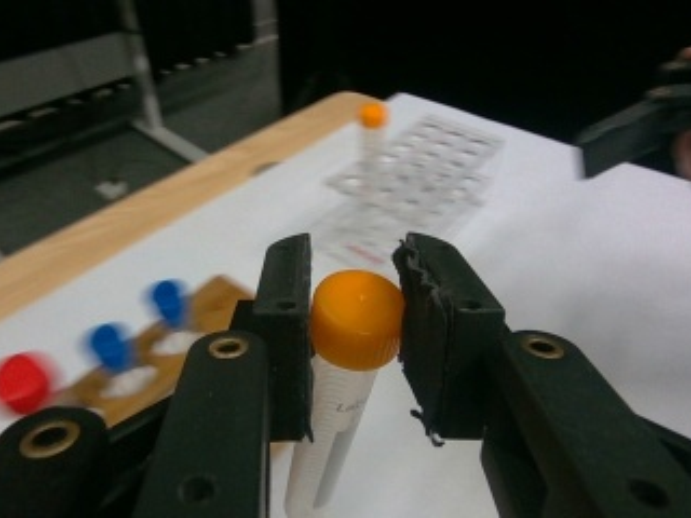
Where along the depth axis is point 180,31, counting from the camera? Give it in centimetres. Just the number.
218.4

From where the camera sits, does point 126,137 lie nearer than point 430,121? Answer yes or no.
no

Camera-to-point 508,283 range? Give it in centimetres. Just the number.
39.2

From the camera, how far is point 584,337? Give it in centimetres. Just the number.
35.3

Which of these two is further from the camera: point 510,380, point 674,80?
point 674,80

